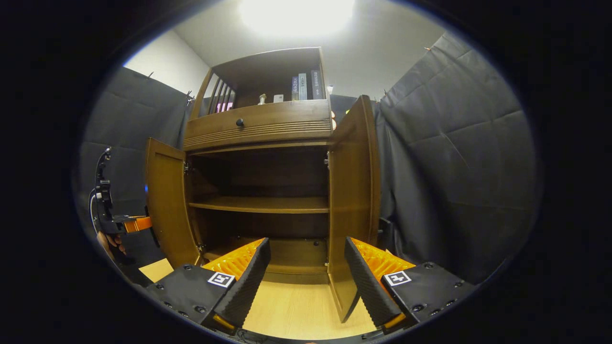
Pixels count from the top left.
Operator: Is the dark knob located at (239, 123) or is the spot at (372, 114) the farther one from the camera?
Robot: the dark knob located at (239, 123)
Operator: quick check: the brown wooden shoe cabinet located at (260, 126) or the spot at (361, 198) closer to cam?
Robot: the spot at (361, 198)
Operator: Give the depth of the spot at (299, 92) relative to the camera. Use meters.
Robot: 0.589 metres
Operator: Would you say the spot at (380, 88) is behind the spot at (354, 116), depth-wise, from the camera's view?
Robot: yep
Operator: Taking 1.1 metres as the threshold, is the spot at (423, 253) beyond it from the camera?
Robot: nope
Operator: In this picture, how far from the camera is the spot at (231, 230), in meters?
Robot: 0.795 metres
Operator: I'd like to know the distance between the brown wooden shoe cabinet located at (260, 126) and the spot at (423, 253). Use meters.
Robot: 1.123 metres
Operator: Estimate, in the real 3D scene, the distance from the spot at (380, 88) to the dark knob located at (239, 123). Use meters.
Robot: 1.530 metres
